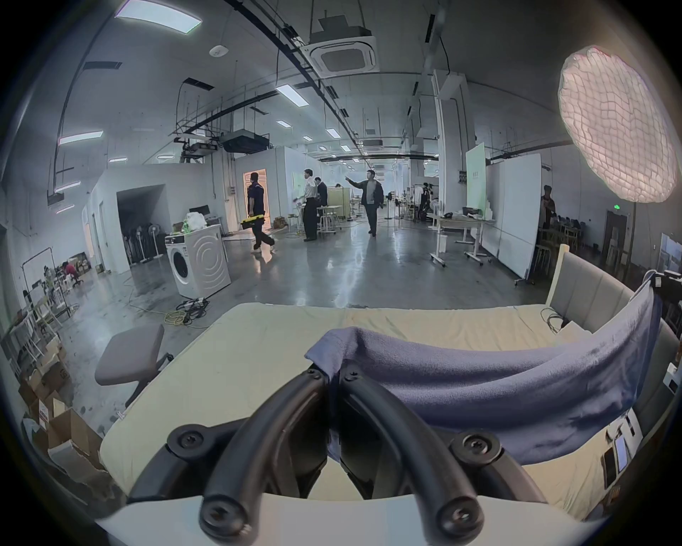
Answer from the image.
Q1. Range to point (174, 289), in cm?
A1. 239.2 centimeters, roughly.

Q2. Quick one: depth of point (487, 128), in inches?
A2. 165.4 inches, roughly.

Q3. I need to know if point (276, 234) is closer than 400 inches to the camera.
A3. Yep.

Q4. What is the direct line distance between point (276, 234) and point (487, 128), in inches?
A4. 302.0 inches

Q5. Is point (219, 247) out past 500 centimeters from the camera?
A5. Nope.

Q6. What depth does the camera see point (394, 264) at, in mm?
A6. Approximately 3061 millimeters.

